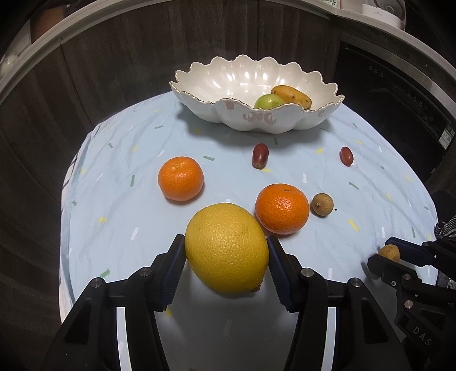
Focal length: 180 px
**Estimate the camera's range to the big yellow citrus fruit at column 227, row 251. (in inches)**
4 in.

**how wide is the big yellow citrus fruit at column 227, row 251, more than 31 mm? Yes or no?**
Yes.

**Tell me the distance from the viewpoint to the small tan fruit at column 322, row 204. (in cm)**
15 cm.

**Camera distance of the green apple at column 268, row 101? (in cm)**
20 cm.

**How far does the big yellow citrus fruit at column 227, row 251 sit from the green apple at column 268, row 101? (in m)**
0.20 m.

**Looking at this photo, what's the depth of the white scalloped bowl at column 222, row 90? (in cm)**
31 cm.

